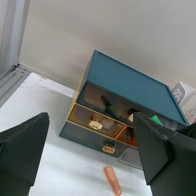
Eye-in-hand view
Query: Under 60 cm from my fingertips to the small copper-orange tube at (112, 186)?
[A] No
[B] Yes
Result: [B] Yes
